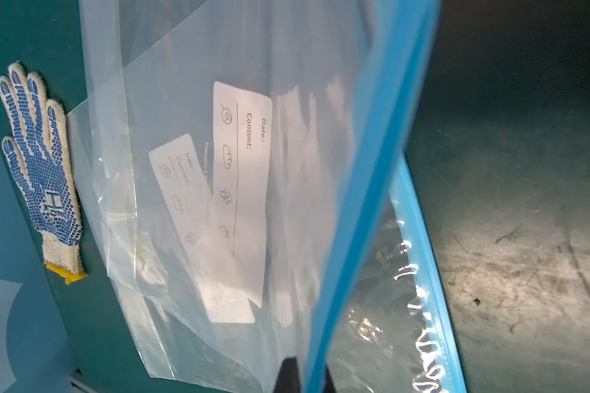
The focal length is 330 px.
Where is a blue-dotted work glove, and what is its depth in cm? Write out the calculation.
Pixel: (35, 151)
Edge pixels: (24, 70), (54, 272)
Size in pixels = sqrt((54 - 24)**2 + (272 - 70)**2) = 204 px
Actual size ~ 21.8 cm
Distance = focal length * actual size / size in pixels = 330 * 21.8 / 204 = 35.3 cm
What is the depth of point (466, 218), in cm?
14.9
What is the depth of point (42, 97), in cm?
31.4
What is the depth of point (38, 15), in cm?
28.6
